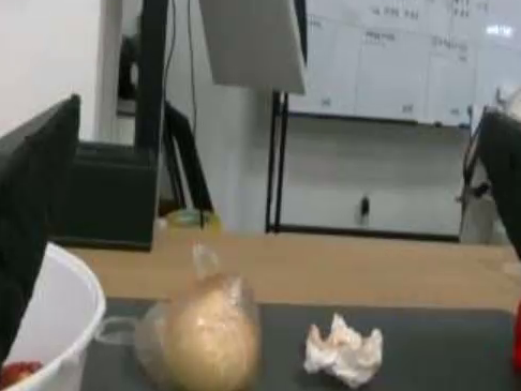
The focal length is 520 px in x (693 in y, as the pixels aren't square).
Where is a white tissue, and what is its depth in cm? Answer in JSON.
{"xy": [351, 356], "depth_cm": 44.4}
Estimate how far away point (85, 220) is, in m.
0.690
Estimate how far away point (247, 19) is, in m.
1.974
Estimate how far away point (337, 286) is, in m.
0.668
